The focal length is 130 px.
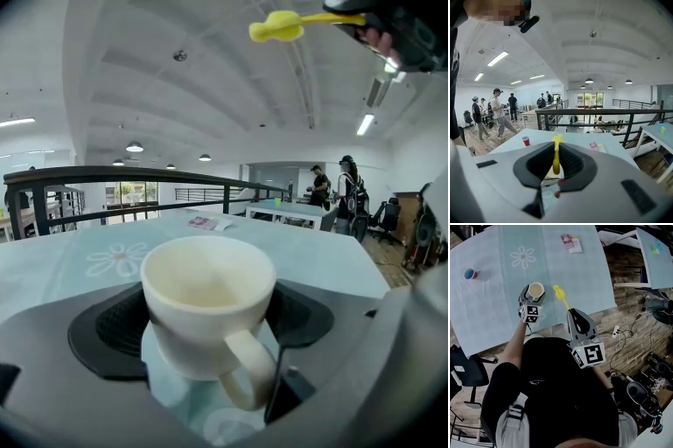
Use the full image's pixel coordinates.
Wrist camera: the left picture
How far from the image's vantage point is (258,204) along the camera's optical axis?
5.135ft

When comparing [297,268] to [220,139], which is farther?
[220,139]

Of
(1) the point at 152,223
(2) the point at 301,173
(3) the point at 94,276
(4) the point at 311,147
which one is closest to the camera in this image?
(3) the point at 94,276

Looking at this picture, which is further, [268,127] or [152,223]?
[268,127]

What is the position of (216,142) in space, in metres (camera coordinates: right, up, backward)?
(-0.295, 4.017, -5.866)

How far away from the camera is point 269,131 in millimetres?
4649

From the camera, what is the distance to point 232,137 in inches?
214.71

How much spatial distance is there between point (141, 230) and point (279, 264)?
1.416ft

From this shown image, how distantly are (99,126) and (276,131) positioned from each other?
6.666 metres

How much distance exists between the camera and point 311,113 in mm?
2811

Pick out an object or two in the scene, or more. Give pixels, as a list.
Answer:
- white cup (207,302)

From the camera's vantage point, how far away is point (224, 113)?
3.755 m

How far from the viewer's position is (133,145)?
277.5cm

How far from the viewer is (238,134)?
5.291m

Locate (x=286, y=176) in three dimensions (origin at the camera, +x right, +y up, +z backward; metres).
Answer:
(2.732, 2.024, -5.284)

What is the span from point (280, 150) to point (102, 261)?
5.956 metres

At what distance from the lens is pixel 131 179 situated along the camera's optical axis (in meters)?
0.580
